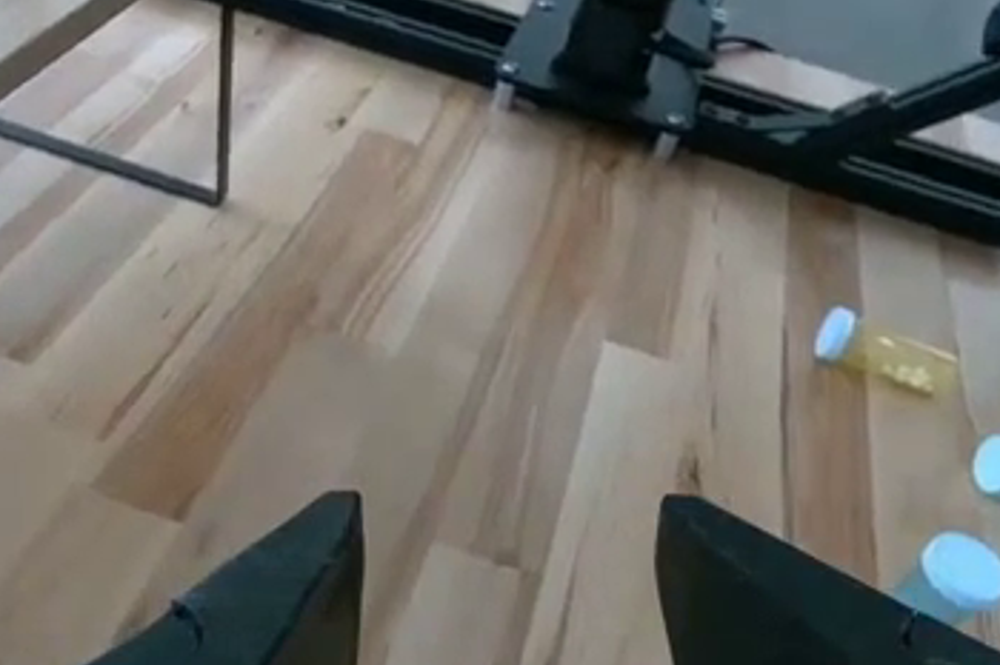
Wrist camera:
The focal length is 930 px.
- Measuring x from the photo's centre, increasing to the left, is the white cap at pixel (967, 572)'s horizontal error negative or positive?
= negative
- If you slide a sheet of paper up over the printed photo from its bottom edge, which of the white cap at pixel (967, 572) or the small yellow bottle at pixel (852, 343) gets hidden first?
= the white cap
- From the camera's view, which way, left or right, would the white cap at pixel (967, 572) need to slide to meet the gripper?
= left
